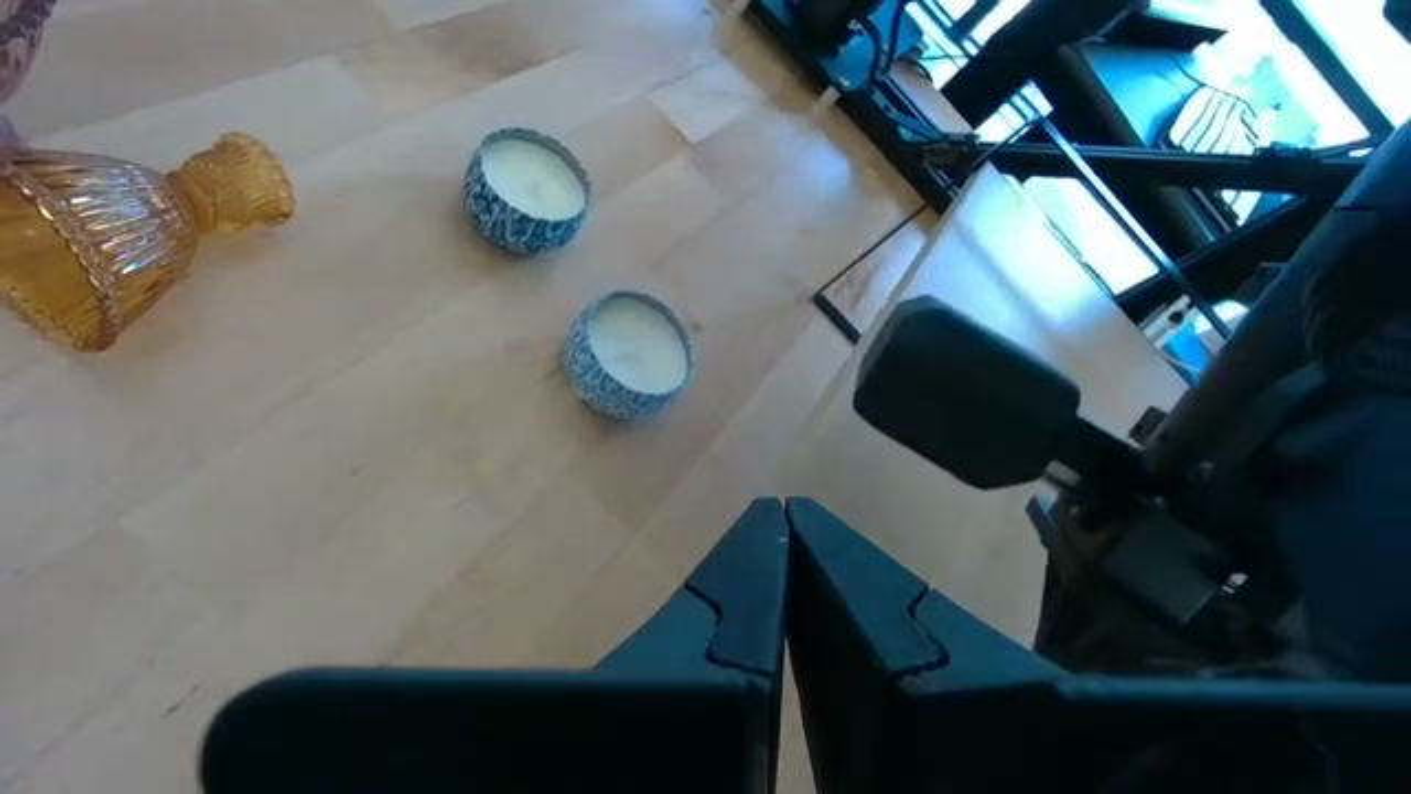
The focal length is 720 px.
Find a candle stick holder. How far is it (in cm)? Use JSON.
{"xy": [525, 177], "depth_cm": 36.1}
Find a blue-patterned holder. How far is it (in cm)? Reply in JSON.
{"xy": [532, 234], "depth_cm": 35.2}
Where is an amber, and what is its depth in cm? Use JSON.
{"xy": [104, 221], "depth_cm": 22.9}
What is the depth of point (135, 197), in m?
0.24
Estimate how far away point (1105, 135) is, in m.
0.82
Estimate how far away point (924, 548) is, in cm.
22.8
